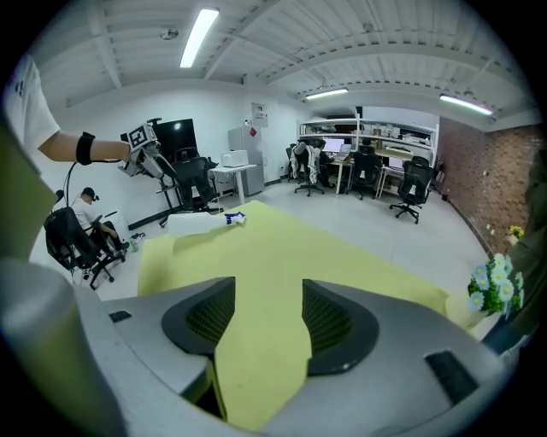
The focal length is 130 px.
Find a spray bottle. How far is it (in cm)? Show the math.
Position in the image: (198, 222)
Endpoints: (205, 211), (207, 232)
Size in the image = √((207 − 205)² + (232 − 211)²) = 21 px
Real size ≈ 7.5 cm
Depth = focal length × real size ÷ size in the image = 130 × 7.5 ÷ 21 = 46.4 cm
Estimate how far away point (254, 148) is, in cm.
250.4
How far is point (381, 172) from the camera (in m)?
2.211
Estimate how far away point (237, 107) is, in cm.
236.8
